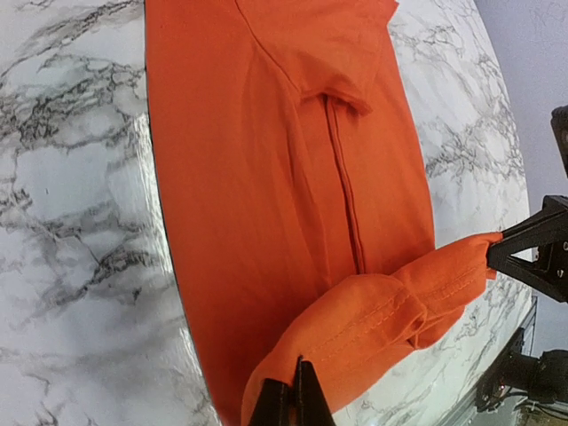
**Depth reading at pixel <300, 93>?
1. 37.2 cm
2. 18.2 cm
3. 155.1 cm
4. 76.0 cm**
2

**How far would I have to move to get from pixel <242, 228> to pixel <300, 93> in a straight line?
1. 9.4 cm
2. 4.7 cm**
1

**I'd like the distance from the camera to pixel <242, 228>.
1. 17.4 cm
2. 9.6 cm**
1

**how much farther is pixel <352, 131> compared to pixel <169, 43>
1. 4.6 cm
2. 6.6 cm**
2

**depth of pixel <136, 153>
1. 7.2 cm
2. 3.4 cm
3. 15.1 cm**
3

**Which of these two is further from the camera: pixel <451, 231>, pixel <346, 74>?
1. pixel <451, 231>
2. pixel <346, 74>**
1

**Measure the straight-line distance from pixel <451, 231> to pixel <352, 131>.
1. 16.8 cm
2. 35.3 cm**
1

